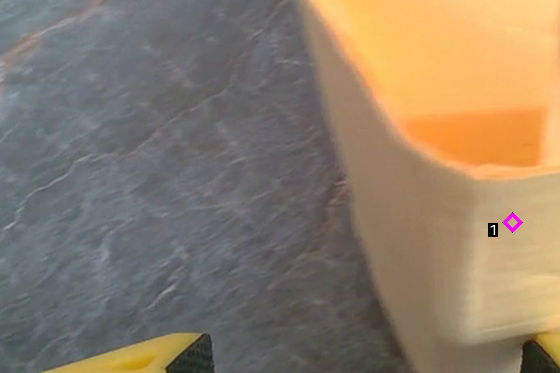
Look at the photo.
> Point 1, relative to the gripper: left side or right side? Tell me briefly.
To reach point 1, the hand has to go right.
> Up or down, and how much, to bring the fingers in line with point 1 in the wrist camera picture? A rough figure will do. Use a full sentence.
Aligning the fingers with point 1, as seen in the wrist camera, takes a vertical move of 34 mm up.
